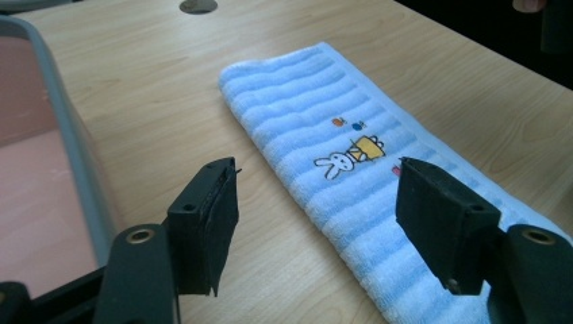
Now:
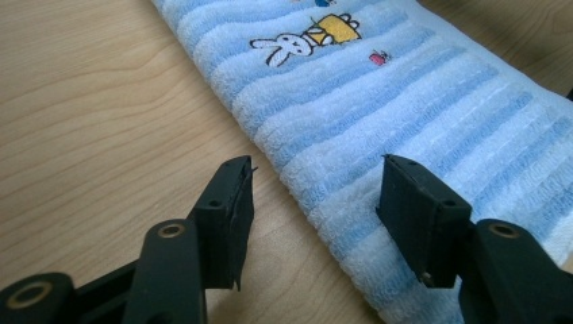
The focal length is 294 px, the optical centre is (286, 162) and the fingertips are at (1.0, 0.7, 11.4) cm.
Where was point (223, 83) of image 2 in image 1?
[299, 190]
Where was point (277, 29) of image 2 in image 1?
[329, 149]
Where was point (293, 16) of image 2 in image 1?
[339, 139]
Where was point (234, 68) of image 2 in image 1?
[306, 181]
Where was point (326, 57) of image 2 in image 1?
[363, 171]
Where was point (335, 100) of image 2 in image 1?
[372, 203]
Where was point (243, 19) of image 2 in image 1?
[308, 143]
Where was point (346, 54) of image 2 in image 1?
[376, 168]
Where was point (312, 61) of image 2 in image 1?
[354, 174]
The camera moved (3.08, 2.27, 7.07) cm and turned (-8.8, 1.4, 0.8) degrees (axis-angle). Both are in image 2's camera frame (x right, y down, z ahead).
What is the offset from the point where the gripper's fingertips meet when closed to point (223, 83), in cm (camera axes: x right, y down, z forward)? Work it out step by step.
Same point in image 1: (299, 190)
Lens distortion: small
Corrected for the turn = (299, 190) rotated by (8.8, -1.4, -0.8) degrees = (292, 145)
Parallax in x = 292 - 223 = 69 px
Pixels from centre = 292 - 286 = 6 px
Depth = (focal length * move right - pixels from centre * move ahead) / parallax = (294 * 3.08 - 6 * 7.07) / 69 = (905.52 - 42.42) / 69 = 863.1 / 69 = 12.5 cm
Right of the camera = (x - centre x) * depth / focal length = (223 - 286) * 12.5 / 294 = -2.7 cm
Down from the camera = (y - centre y) * depth / focal length = (83 - 162) * 12.5 / 294 = -3.4 cm
Offset = (right, down, depth) - fingertips = (-2.7, -3.4, 12.5) - (1.0, 0.7, 11.4) = (-3.7, -4.1, 1.1) cm
Between the fingers? no
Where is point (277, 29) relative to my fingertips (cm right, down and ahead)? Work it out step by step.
Same point in image 1: (329, 149)
Lens distortion: small
Corrected for the turn = (329, 149) rotated by (8.8, -1.4, -0.8) degrees = (322, 103)
Parallax in y = 103 - 29 = 74 px
Pixels from centre = 103 - 162 = -59 px
Depth = (focal length * move down - pixels from centre * move ahead) / parallax = (294 * 2.27 - (-59) * 7.07) / 74 = (667.38 - (-417.13)) / 74 = 1084.51 / 74 = 14.7 cm
Right of the camera = (x - centre x) * depth / focal length = (277 - 286) * 14.7 / 294 = -0.4 cm
Down from the camera = (y - centre y) * depth / focal length = (29 - 162) * 14.7 / 294 = -6.6 cm
Offset = (right, down, depth) - fingertips = (-0.4, -6.6, 14.7) - (1.0, 0.7, 11.4) = (-1.4, -7.3, 3.3) cm
Between the fingers? no
